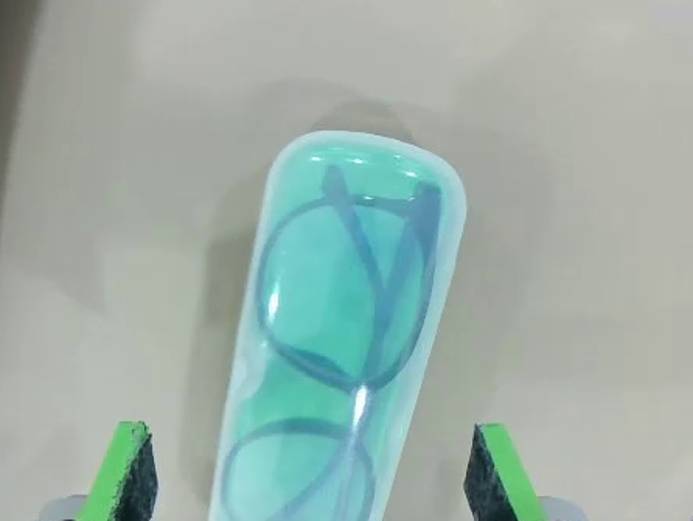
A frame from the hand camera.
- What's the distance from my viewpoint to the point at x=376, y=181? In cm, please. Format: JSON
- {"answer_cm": 16.6}
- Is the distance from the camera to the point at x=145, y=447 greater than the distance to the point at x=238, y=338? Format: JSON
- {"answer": false}
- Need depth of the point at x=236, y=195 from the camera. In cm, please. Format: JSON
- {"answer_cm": 18.2}
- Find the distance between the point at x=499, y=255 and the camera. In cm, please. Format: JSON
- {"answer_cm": 19.4}
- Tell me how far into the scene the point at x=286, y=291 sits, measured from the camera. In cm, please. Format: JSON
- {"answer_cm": 16.9}
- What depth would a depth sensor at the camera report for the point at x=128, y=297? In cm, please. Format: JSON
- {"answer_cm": 18.6}
